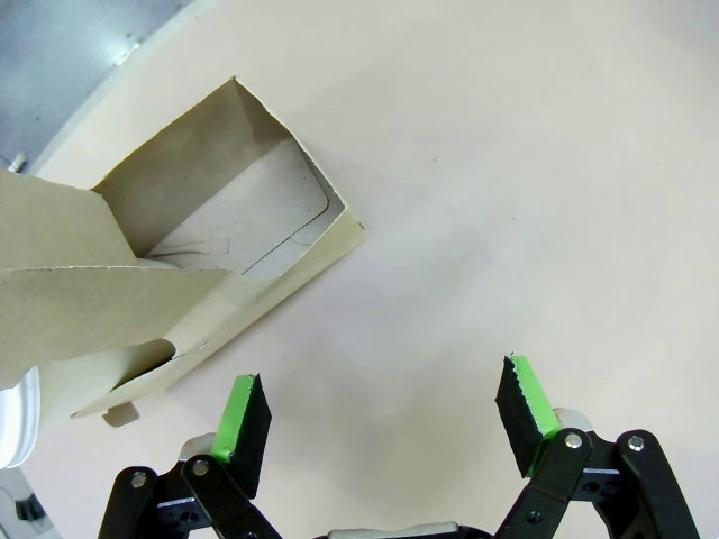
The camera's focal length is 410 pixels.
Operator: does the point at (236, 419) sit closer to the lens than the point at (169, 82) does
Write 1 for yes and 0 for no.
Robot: 1
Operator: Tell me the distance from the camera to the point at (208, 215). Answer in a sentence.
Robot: The point at (208, 215) lies at roughly 259 millimeters from the camera.
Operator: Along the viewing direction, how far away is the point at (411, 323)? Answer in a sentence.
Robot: The distance from the camera to the point at (411, 323) comes out to 236 millimeters.
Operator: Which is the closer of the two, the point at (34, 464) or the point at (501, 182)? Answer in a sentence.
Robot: Looking at the point at (34, 464) and the point at (501, 182), the camera sits closer to the point at (501, 182).
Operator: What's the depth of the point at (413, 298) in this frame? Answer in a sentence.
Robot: The camera sees the point at (413, 298) at a depth of 237 millimeters.
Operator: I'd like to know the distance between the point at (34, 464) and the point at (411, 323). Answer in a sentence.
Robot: As the crow flies, the point at (34, 464) to the point at (411, 323) is 390 millimeters.
